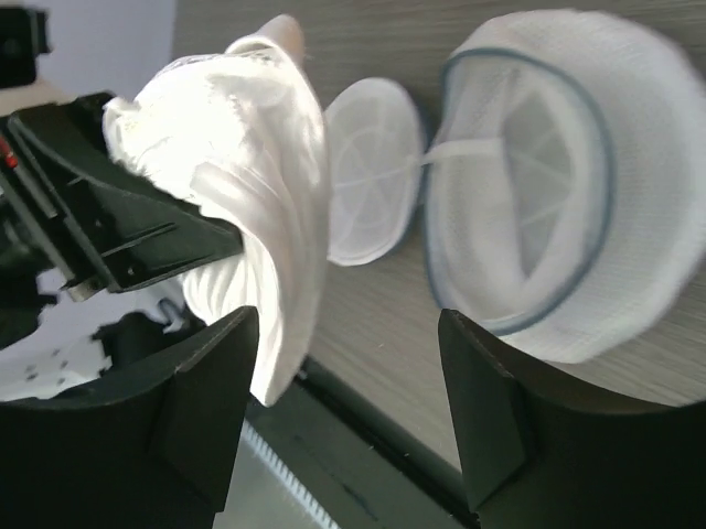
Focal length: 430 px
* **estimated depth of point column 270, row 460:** 0.517 m
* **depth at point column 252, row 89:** 0.184 m
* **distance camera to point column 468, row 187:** 0.318 m
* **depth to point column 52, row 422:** 0.048 m
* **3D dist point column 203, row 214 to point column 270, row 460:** 0.407 m
